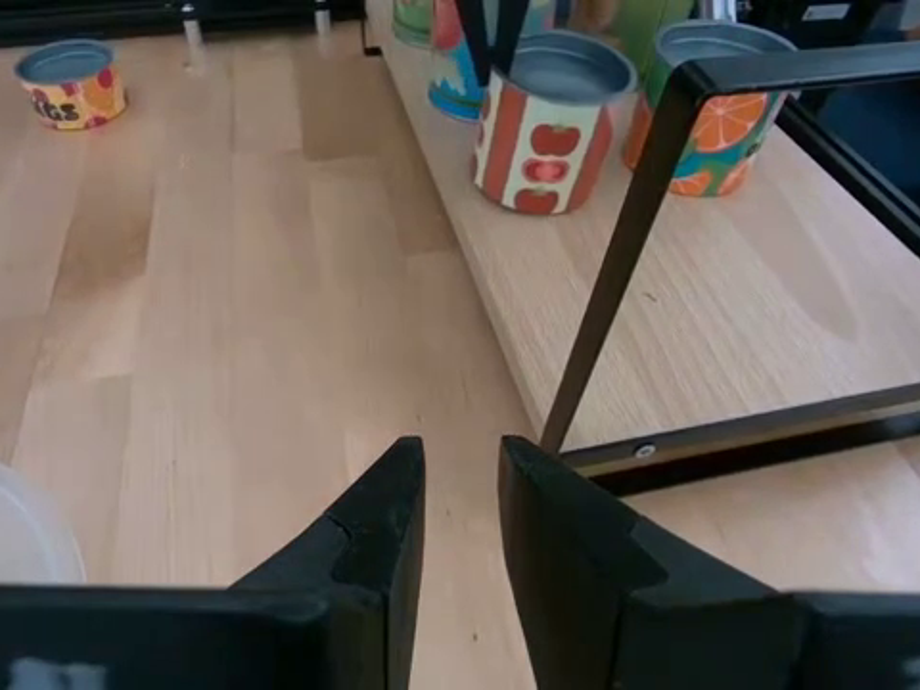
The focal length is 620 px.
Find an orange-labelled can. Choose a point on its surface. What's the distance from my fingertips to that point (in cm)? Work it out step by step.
Where the fingertips would meet: pixel (458, 460), depth ≈ 11.0 cm
Orange-labelled can: pixel (69, 73), depth ≈ 40.8 cm
Ahead = object depth − fingertip depth = 40.8 − 11.0 = 29.8 cm
Right of the fingertips ≈ -23.0 cm
Down from the fingertips ≈ -20.3 cm
Total distance = √(ahead² + right² + down²) = √(29.8² + (-23.0)² + (-20.3)²) = 42.8 cm
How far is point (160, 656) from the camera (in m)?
0.036
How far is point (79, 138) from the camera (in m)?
0.418
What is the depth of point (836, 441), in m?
0.265
